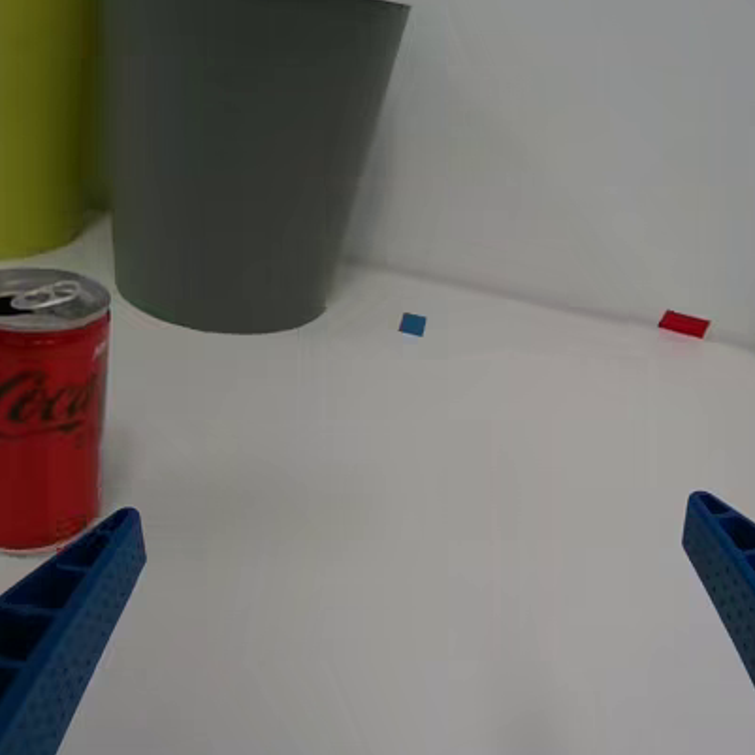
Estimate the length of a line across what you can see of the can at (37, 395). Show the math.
True size ≈ 11.0 cm
Edges: (37, 270), (37, 550)
Apparent size = 550 - 270 = 280 px
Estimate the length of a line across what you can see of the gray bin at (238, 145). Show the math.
True size ≈ 16.3 cm
Edges: (107, 125), (357, 179)
Apparent size = √((357 - 107)² + (179 - 125)²) = 256 px
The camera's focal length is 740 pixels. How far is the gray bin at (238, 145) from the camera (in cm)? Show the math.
Depth = focal length × true size / apparent size = 740 × 16.3 / 256 = 47.1 cm
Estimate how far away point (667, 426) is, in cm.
51.3
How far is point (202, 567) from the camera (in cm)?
30.5
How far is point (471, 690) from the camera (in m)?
0.277
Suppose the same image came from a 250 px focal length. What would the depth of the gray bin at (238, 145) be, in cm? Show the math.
Depth = focal length × true size / apparent size = 250 × 16.3 / 256 = 15.9 cm
